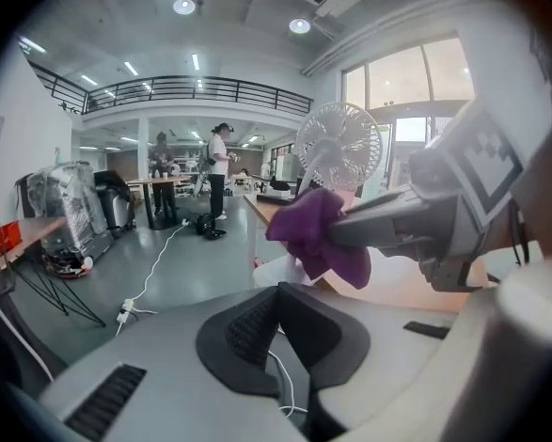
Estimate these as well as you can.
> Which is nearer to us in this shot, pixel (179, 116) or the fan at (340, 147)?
Looks like the fan at (340, 147).
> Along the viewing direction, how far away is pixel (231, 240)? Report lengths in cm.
The camera is 177.5 cm from pixel (231, 240).
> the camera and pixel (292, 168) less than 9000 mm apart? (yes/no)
Yes.
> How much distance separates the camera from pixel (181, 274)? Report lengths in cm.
Pixel (181, 274) sits about 110.0 cm away.
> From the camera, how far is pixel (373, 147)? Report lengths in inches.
About 6.9 in.
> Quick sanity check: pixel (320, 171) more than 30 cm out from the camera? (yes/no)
No.
